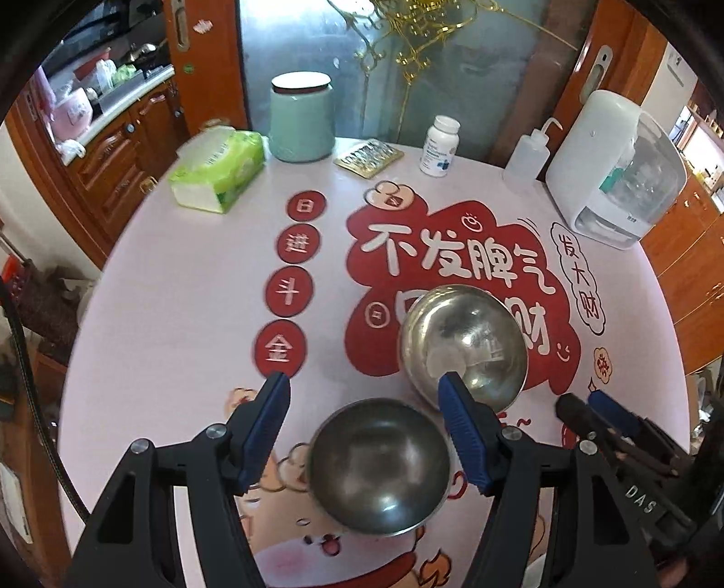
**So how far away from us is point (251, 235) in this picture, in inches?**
Looks like 13.2 in.

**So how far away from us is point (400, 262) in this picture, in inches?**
Looks like 13.2 in.

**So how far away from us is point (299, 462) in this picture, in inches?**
Looks like 8.5 in.

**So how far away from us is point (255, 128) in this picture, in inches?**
Looks like 18.6 in.

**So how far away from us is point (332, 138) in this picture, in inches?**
Looks like 16.5 in.

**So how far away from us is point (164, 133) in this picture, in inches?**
Looks like 42.5 in.

